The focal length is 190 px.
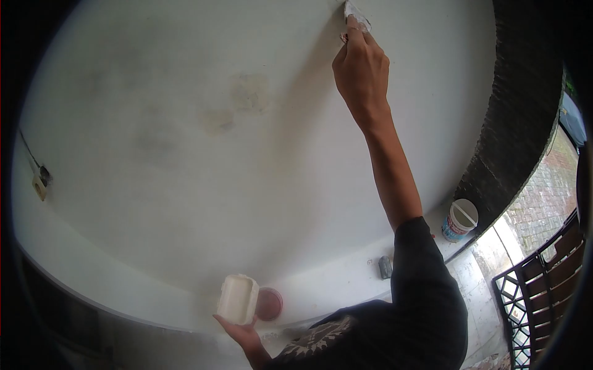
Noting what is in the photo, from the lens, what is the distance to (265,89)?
28.2 cm

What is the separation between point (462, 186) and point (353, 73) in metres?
1.065

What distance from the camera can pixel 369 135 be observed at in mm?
242

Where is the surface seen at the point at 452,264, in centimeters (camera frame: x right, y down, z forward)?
(125.5, 62.1, 110.5)

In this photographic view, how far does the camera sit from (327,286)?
0.875m

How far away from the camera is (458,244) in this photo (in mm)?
777

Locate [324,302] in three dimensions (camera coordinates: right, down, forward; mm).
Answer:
(115, 570, 828)

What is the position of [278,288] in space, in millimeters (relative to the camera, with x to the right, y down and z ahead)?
(-119, 526, 908)

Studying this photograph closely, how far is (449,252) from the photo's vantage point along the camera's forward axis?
761 mm

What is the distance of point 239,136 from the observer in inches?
13.13

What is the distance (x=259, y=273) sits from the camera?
2.715 ft

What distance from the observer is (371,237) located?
900 mm

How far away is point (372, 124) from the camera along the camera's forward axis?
0.228 meters
